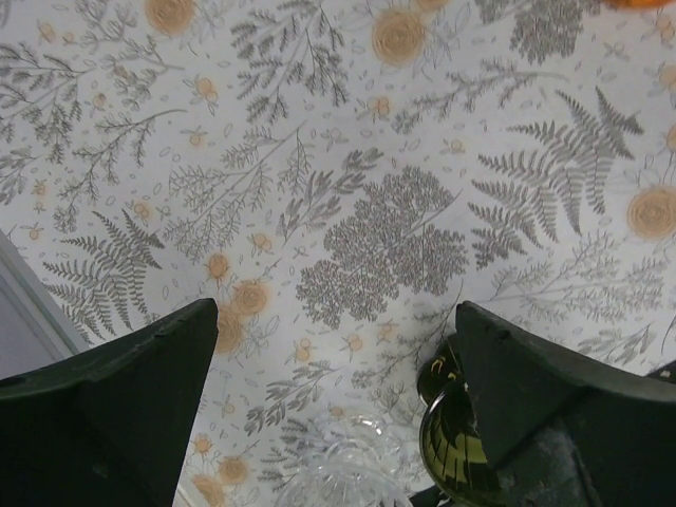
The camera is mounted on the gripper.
So which is further, the spot at pixel (649, 396) or the spot at pixel (221, 196)? The spot at pixel (221, 196)
Give the depth of the spot at pixel (421, 312) relative to the camera. 34.3 cm
Work out how far the spot at pixel (246, 290) is from the camera's viewpoint. 35.6 cm
depth of the spot at pixel (261, 428) relative to the spot at pixel (436, 101), how much more 6.2 cm
depth from camera for the spot at pixel (415, 374) 35.2 cm
